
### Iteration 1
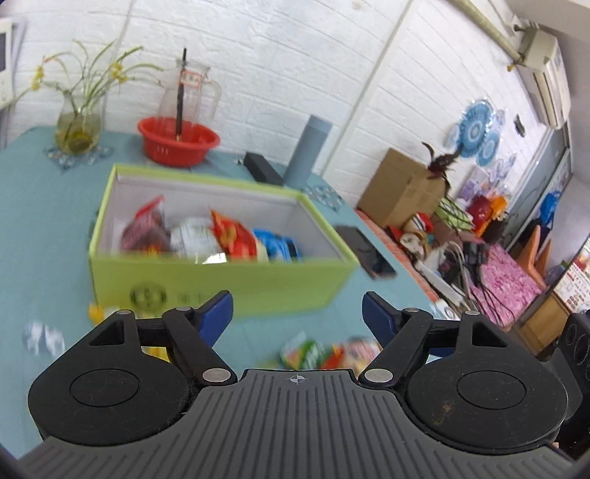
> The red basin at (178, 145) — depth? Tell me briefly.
46.1 cm from the camera.
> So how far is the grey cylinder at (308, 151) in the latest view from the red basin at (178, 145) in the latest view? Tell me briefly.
Best guess: 30.7 cm.
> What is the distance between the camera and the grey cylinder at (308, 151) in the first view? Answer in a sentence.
It's 63.8 cm away.

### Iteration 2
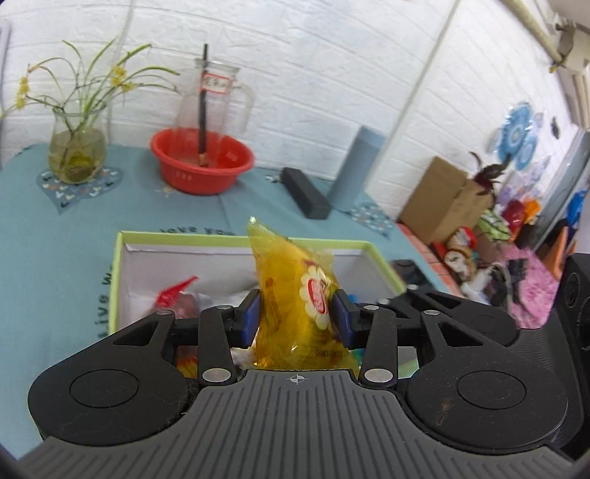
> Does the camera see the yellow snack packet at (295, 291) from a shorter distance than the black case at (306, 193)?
yes
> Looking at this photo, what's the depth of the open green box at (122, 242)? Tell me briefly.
About 19.3 cm.
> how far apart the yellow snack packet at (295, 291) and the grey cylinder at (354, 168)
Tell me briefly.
Around 45.3 cm.

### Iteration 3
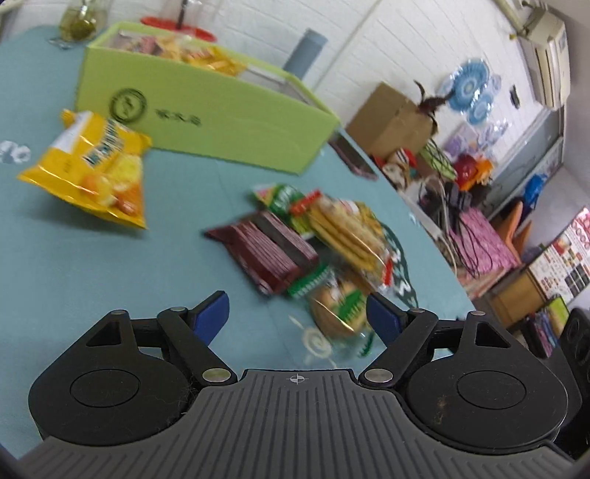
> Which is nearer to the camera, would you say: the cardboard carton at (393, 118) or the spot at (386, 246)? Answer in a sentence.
The spot at (386, 246) is closer.
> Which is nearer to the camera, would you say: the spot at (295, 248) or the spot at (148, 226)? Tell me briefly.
Closer: the spot at (148, 226)
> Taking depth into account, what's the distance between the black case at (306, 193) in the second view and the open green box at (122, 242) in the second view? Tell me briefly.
37.7 cm or so.
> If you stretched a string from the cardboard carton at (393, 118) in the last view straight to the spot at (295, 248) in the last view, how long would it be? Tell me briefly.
79.3 cm or so.

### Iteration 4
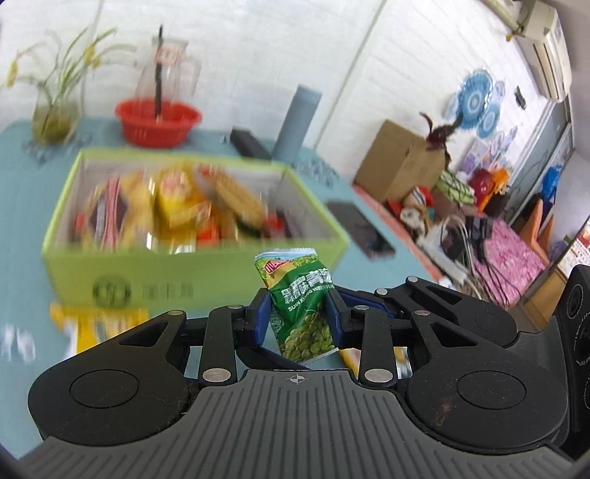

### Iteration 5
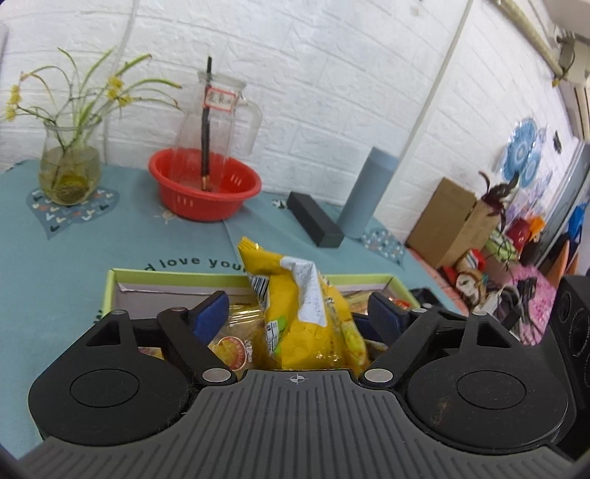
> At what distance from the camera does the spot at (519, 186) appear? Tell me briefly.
103.7 cm.
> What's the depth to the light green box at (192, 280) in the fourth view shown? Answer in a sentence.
I'd estimate 21.5 cm.
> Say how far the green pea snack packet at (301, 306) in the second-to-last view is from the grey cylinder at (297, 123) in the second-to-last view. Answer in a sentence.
My estimate is 52.3 cm.
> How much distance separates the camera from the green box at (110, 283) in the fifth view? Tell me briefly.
14.8 cm, roughly.
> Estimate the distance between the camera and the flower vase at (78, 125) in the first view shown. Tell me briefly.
Roughly 36.8 cm from the viewpoint.
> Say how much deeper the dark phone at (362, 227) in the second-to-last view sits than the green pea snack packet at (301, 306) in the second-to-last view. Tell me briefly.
About 36.6 cm further away.
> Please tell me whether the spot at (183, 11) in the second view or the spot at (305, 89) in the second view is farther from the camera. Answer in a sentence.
The farther one is the spot at (305, 89) in the second view.
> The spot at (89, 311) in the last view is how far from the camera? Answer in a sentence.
That's 20.3 cm.
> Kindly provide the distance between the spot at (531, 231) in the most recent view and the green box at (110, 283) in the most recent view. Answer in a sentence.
It comes to 185.4 cm.
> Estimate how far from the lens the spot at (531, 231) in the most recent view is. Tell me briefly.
122.2 cm or so.
